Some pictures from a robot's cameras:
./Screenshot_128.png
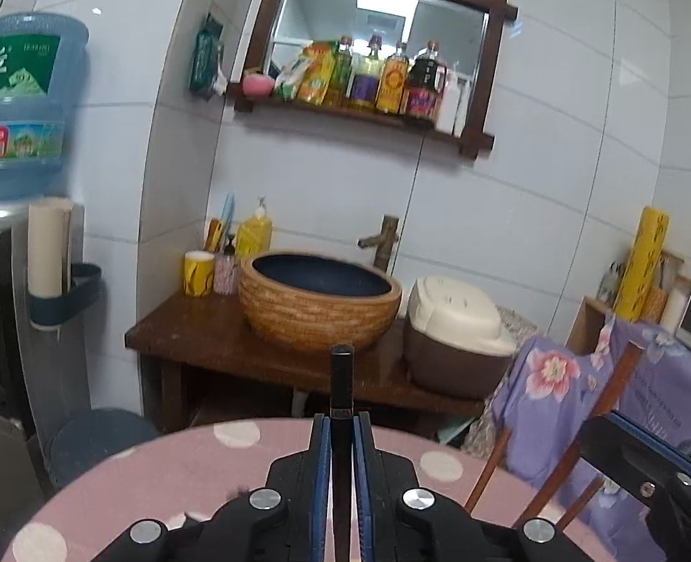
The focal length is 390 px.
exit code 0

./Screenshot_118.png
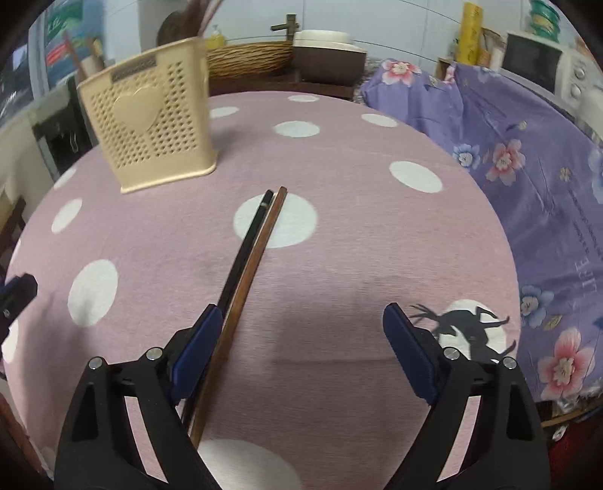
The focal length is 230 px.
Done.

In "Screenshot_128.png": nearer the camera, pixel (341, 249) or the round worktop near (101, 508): the round worktop near (101, 508)
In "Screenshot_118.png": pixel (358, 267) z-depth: 6.6 inches
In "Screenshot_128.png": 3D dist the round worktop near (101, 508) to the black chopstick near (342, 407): 16.2 inches
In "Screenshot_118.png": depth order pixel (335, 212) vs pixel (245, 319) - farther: pixel (335, 212)
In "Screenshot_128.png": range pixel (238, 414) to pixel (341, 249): 21.8 inches
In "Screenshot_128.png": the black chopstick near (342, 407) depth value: 4.5 inches
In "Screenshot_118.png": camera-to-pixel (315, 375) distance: 4.6 inches
